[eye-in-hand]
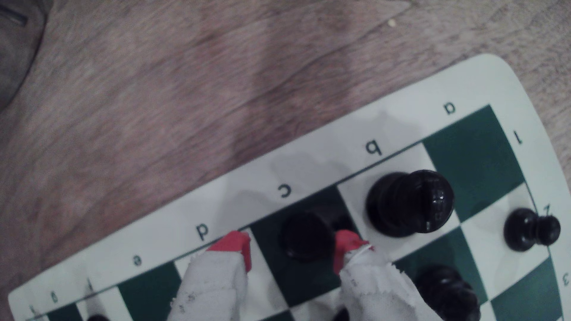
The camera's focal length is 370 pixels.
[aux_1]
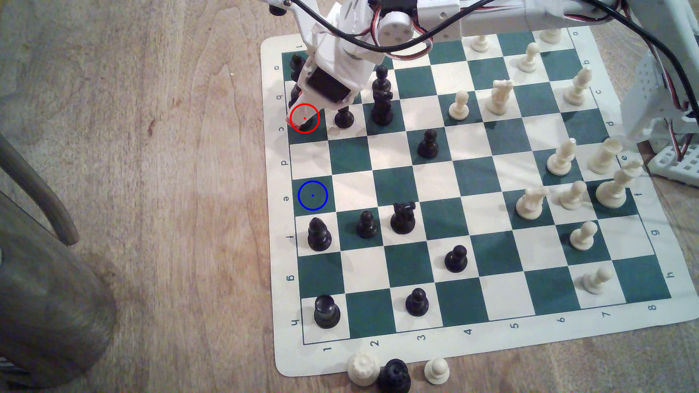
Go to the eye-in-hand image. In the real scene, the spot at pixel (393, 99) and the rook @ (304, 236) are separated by 2.5 in, point to point.
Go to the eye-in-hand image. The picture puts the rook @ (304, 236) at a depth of 5.2 in.
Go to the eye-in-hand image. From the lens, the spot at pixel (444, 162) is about 5.4 in away.
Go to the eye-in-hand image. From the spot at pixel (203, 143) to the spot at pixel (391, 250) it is 3.5 in.
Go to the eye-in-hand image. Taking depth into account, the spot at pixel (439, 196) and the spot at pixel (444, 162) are 2.4 in apart.
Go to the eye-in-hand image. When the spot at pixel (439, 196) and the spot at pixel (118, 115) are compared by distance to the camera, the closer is the spot at pixel (439, 196).
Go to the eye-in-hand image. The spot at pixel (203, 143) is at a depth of 6.0 in.
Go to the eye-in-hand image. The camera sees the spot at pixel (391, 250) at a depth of 5.3 in.
